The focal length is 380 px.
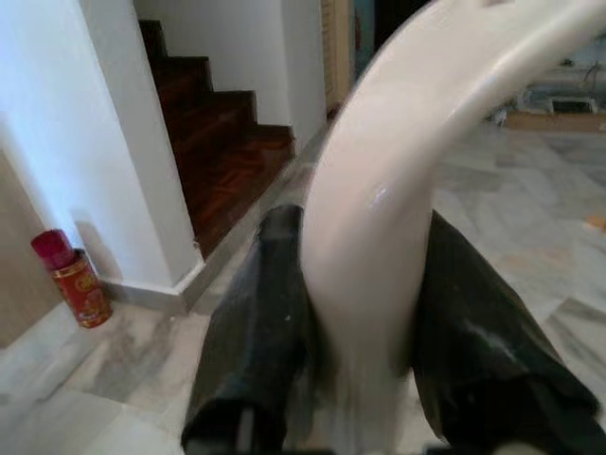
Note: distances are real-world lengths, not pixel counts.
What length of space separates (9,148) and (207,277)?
0.619 metres

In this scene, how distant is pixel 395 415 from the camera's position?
0.081 metres

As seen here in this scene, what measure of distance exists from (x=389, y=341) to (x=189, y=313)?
44.45 inches

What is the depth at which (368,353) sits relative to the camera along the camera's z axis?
0.213 feet

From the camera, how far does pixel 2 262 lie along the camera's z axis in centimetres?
102.2

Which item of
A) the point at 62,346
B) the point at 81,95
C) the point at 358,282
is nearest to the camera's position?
the point at 358,282

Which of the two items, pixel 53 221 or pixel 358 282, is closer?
pixel 358 282

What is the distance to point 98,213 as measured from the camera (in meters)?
1.000

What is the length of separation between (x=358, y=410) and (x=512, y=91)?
0.210 feet

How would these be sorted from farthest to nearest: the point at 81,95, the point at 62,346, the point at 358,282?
the point at 62,346
the point at 81,95
the point at 358,282

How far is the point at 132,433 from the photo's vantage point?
2.708ft

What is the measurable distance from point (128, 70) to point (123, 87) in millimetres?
41

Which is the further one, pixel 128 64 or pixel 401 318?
pixel 128 64

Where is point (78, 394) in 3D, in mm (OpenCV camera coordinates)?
(-541, 414, 912)

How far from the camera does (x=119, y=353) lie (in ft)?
3.308

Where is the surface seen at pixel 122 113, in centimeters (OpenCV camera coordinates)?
(-39.6, -23.6, 83.4)

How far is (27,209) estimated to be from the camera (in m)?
1.068

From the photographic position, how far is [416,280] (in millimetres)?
61

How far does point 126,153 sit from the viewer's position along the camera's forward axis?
863mm

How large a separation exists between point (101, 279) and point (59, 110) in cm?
50.9

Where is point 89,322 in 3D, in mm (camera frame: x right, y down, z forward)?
(-607, 286, 1078)

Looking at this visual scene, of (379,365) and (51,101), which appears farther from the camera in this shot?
(51,101)

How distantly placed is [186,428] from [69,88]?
0.960m
